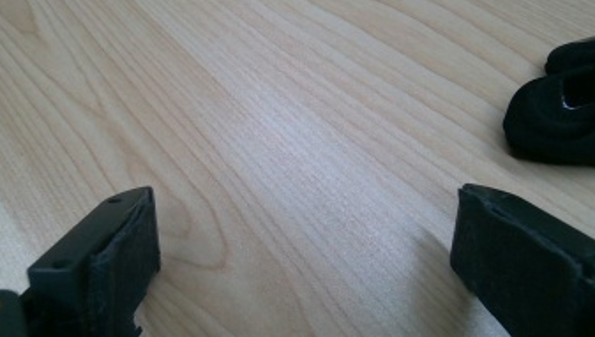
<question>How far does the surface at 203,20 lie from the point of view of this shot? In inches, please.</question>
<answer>5.8 in</answer>
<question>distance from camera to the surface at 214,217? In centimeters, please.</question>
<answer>10.6 cm</answer>
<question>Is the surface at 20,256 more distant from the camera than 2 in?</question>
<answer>yep</answer>
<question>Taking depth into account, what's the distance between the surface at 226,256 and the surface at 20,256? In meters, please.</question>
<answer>0.056 m</answer>
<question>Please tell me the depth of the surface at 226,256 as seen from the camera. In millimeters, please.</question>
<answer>101 mm</answer>
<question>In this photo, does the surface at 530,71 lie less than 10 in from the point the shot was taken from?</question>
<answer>yep</answer>
